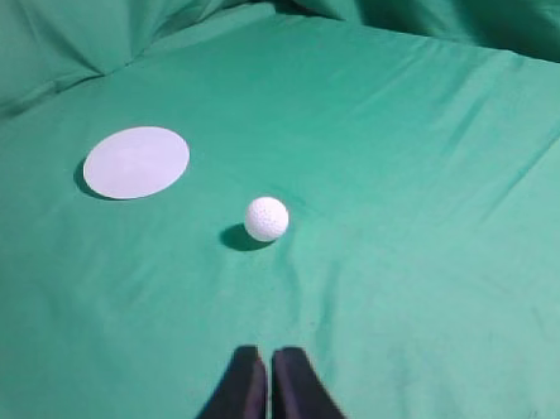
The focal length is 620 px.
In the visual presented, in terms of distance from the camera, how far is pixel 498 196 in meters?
0.570

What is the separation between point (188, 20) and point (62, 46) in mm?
207

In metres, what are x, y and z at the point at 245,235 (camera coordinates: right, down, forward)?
(-0.032, 0.024, 0.584)

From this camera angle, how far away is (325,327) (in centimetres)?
48.6

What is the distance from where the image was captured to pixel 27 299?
0.561 metres

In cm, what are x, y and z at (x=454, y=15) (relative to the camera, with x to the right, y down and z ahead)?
(23.0, -25.6, 82.8)

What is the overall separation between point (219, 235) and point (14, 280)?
197mm

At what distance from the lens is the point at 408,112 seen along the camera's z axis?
0.701 metres

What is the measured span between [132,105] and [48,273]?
309 mm

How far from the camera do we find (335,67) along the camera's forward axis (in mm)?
814

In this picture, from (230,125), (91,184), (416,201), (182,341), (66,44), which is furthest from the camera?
(66,44)

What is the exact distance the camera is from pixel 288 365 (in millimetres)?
105

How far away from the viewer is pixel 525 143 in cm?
62.3

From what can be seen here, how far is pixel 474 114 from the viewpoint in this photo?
2.221ft

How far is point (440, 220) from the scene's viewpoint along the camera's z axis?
55.9cm

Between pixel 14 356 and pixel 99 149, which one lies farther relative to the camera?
pixel 99 149

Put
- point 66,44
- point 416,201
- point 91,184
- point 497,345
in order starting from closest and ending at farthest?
1. point 497,345
2. point 416,201
3. point 91,184
4. point 66,44

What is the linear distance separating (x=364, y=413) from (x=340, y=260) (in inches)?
5.83

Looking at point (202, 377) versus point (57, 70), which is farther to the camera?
point (57, 70)

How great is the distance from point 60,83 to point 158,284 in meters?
0.448

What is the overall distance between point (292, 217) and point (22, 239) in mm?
278

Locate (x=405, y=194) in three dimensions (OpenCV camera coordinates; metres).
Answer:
(0.119, -0.014, 0.593)

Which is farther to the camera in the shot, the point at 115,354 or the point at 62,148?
the point at 62,148
